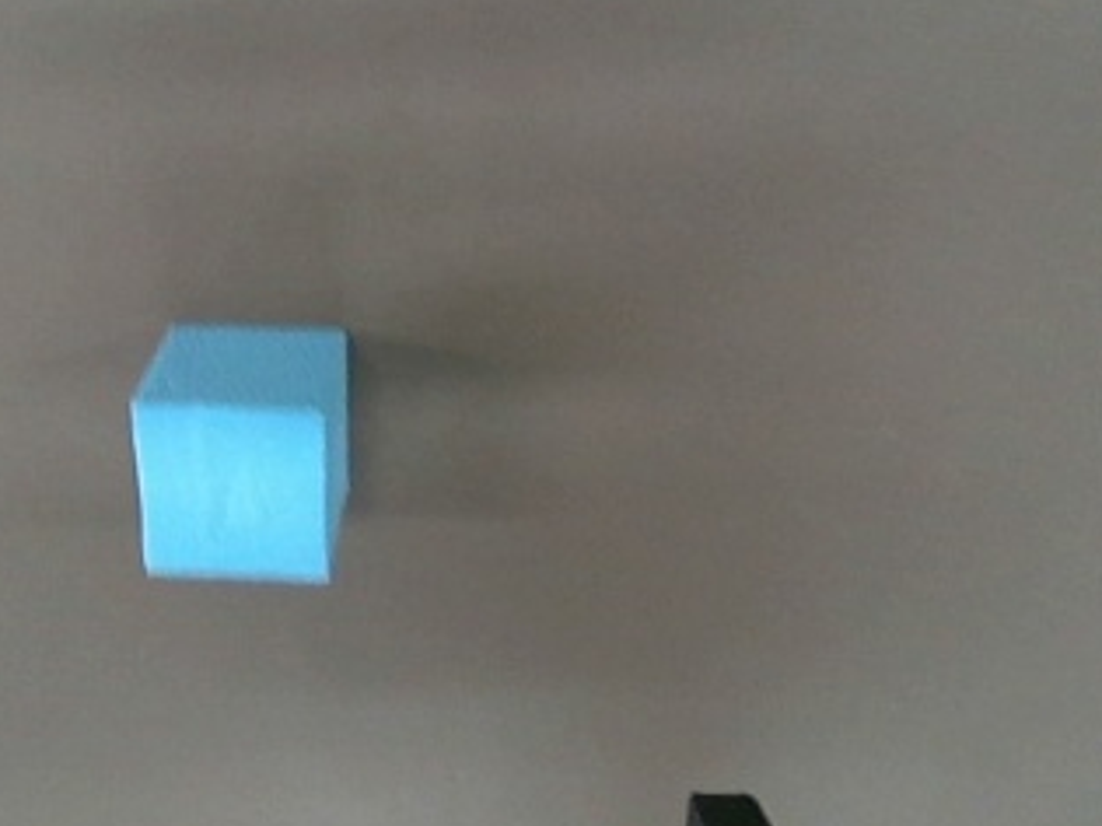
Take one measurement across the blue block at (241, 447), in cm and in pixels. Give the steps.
Physical span: about 8.4 cm
Edge pixels: (241, 327), (241, 579)
Span in pixels = 579 - 327 = 252 px
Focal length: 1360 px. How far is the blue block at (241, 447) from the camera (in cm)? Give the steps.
Depth = focal length * physical span / span in pixels = 1360 * 8.4 / 252 = 45.3 cm
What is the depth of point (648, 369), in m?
0.456
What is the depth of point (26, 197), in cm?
44.6
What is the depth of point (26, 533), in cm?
50.3
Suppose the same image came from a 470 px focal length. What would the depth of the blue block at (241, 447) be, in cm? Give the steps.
Depth = focal length * physical span / span in pixels = 470 * 8.4 / 252 = 15.7 cm
